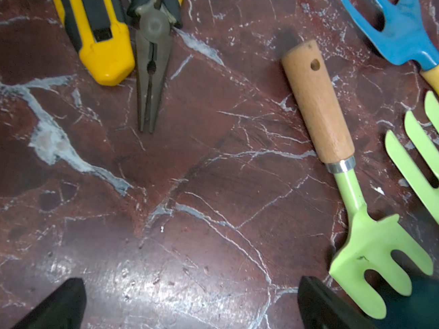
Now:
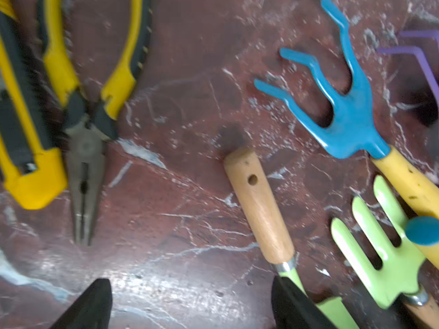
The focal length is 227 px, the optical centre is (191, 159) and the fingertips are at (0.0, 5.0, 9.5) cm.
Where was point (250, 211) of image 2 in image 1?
[311, 101]
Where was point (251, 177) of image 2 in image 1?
[313, 62]
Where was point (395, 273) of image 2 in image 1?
out of view
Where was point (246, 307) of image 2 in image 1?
[301, 219]
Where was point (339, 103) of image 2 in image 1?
[390, 11]
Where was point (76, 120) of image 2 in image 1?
[146, 0]
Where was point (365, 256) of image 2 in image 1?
[420, 173]
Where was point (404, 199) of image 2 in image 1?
out of view
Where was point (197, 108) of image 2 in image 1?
[254, 8]
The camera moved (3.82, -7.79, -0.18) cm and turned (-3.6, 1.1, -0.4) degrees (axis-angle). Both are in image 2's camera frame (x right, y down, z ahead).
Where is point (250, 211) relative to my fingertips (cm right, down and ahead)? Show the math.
In image 1: (311, 101)
Lens distortion: small
Corrected for the turn = (311, 101) rotated by (3.6, -1.1, 0.4) degrees = (308, 87)
Shift in y = 87 - 211 = -124 px
Pixels from centre = 87 - 159 = -72 px
Depth = (focal length * move down - pixels from centre * move ahead) / shift = (227 * (-7.79) - (-72) * (-0.18)) / (-124) = (-1768.33 - 12.96) / (-124) = -1781.29 / (-124) = 14.4 cm
Right of the camera ≈ 3.8 cm
Down from the camera ≈ 3.1 cm
Offset = (right, down, depth) - fingertips = (3.8, 3.1, 14.4) - (0.0, 5.0, 9.5) = (3.8, -1.9, 4.9) cm
Is that point where the fingertips would close? no
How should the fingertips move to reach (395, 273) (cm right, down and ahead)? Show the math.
In image 1: out of view, so can't triangulate
Depth ≈ 19.7 cm
Right of the camera ≈ 17.8 cm
Down from the camera ≈ 9.3 cm
Offset = (right, down, depth) - fingertips = (17.8, 9.3, 19.7) - (0.0, 5.0, 9.5) = (17.8, 4.3, 10.2) cm
Is that point where the fingertips would close? no
